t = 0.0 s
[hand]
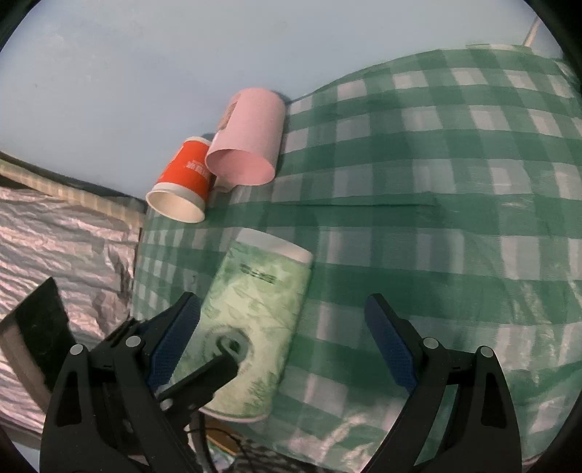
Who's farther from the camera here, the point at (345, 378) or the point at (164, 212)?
the point at (164, 212)
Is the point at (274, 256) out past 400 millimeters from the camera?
no
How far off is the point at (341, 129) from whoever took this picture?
201 millimeters
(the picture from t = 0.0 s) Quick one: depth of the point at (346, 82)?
210 millimeters
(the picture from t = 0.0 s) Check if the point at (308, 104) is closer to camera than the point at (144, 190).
yes
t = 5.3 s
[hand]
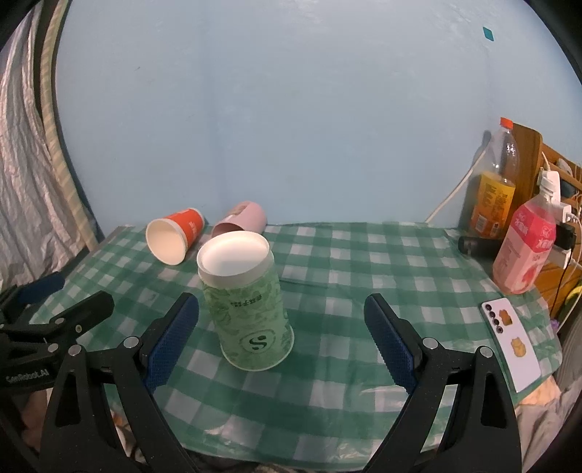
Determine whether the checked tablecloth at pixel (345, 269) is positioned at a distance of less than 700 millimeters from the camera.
yes
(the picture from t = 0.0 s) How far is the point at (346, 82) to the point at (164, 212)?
306 millimeters
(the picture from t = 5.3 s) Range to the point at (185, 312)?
92 millimeters
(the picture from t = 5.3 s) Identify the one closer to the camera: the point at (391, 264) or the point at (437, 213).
the point at (391, 264)
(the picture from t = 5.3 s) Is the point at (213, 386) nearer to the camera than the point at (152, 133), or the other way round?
the point at (213, 386)
